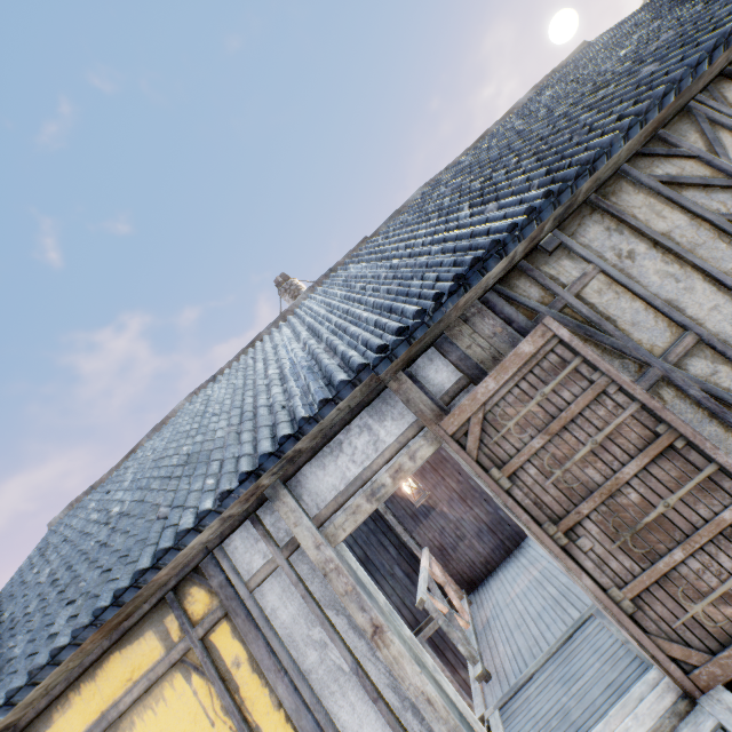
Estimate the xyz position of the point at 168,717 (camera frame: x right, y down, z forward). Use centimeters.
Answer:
(-151, 269, 280)

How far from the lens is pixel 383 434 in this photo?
10.1 feet

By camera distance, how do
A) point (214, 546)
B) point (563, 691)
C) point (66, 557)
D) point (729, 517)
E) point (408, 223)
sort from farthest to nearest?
point (408, 223), point (66, 557), point (563, 691), point (214, 546), point (729, 517)

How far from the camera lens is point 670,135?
330 centimetres

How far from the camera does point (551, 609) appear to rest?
447 cm

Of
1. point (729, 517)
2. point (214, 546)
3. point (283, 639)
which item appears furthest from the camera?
point (214, 546)

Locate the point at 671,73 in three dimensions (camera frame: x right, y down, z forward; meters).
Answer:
(2.45, -2.34, 2.94)

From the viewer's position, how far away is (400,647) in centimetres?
259

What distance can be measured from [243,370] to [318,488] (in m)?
3.18

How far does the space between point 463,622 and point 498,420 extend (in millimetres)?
4209

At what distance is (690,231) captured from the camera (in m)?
3.07

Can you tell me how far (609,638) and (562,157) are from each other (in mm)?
4357

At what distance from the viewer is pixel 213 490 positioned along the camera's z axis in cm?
275

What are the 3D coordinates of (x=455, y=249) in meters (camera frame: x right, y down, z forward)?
(0.76, -0.98, 3.09)

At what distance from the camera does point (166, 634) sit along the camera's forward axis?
2973 millimetres

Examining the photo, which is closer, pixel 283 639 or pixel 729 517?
pixel 729 517

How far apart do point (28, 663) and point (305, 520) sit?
2114mm

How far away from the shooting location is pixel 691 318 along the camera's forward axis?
9.46 ft

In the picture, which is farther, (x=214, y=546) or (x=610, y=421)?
(x=214, y=546)

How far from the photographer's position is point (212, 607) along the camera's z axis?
2961 millimetres

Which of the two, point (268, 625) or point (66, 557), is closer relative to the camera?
point (268, 625)

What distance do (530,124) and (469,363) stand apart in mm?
4242

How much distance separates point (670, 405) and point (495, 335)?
1.36 meters
